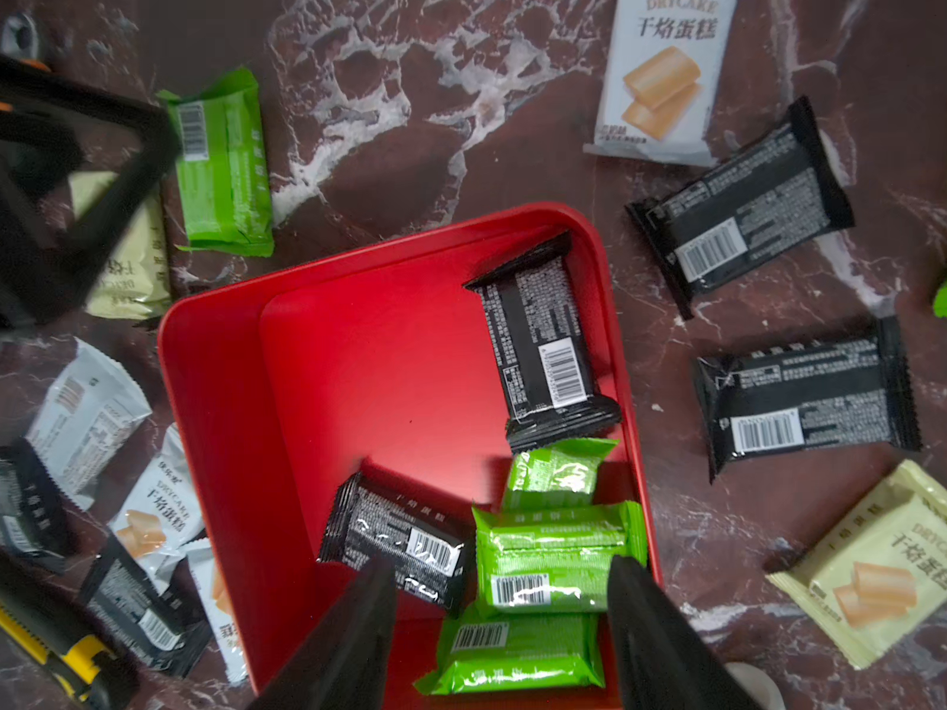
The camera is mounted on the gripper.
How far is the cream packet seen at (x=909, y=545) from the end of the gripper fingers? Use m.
0.194 metres
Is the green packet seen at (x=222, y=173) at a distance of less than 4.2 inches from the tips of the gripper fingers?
no
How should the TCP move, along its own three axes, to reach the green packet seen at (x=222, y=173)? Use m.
left: 0.140 metres, up: 0.072 metres, forward: 0.152 metres
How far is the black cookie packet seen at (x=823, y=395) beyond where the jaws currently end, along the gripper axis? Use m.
0.082 metres
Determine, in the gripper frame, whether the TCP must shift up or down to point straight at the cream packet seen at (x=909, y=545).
down
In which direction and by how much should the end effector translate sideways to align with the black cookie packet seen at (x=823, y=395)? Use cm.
right: 13.7 centimetres
